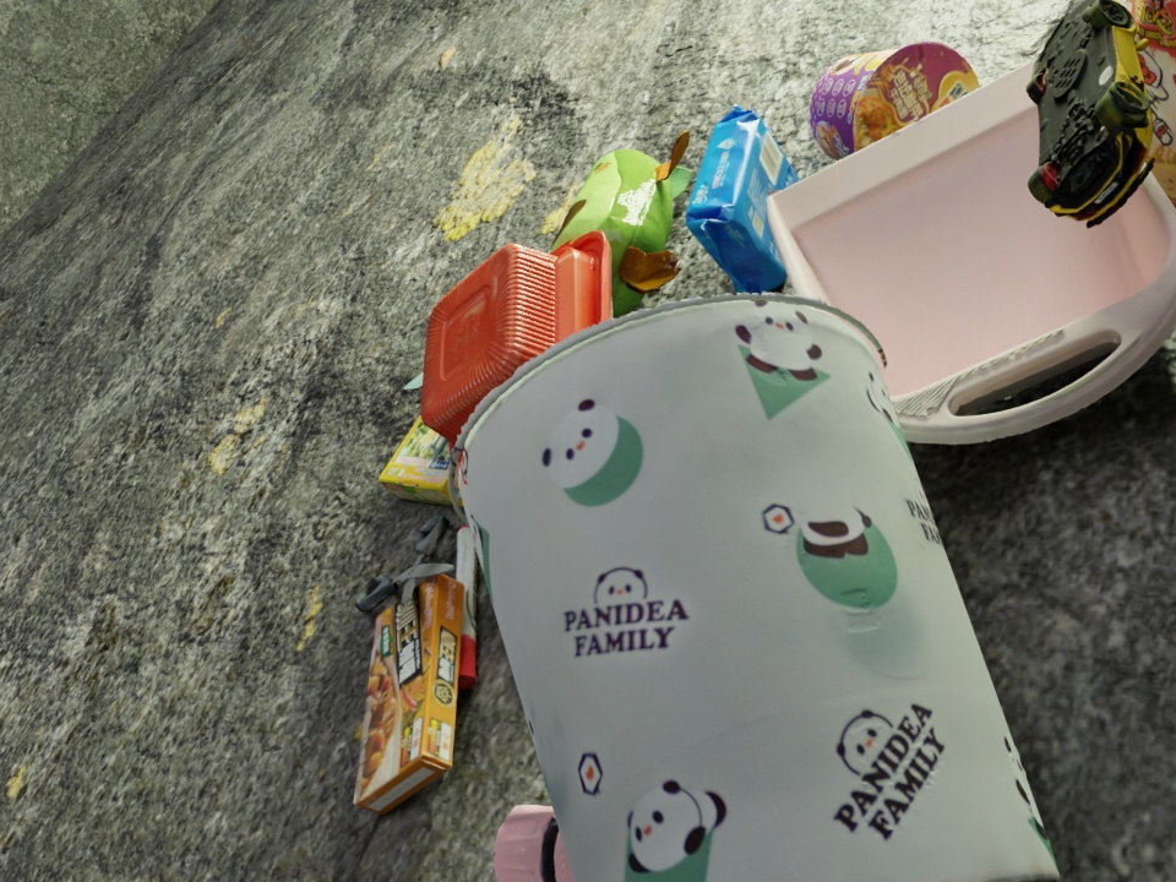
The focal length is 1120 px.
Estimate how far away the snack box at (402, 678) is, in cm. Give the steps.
Edge pixels: (426, 579), (401, 802)
Real span across the line of sight ≈ 15.3 cm
Span in the image = sqrt((426 - 401)^2 + (802 - 579)^2) = 224 px
Depth = focal length * real span / span in the image = 1120 * 15.3 / 224 = 76.5 cm
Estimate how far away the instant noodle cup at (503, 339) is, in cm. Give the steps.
Edge pixels: (421, 399), (610, 244)
Real span across the line of sight ≈ 18.4 cm
Span in the image = sqrt((610 - 421)^2 + (399 - 244)^2) = 244 px
Depth = focal length * real span / span in the image = 1120 * 18.4 / 244 = 84.5 cm
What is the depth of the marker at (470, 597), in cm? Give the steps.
Edge pixels: (466, 526), (466, 689)
Real span across the line of sight ≈ 11.9 cm
Span in the image = 689 - 526 = 163 px
Depth = focal length * real span / span in the image = 1120 * 11.9 / 163 = 81.8 cm
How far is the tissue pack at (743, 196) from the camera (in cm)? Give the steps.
Edge pixels: (755, 113), (734, 289)
Real span across the line of sight ≈ 14.0 cm
Span in the image = sqrt((755 - 734)^2 + (289 - 113)^2) = 177 px
Depth = focal length * real span / span in the image = 1120 * 14.0 / 177 = 88.6 cm
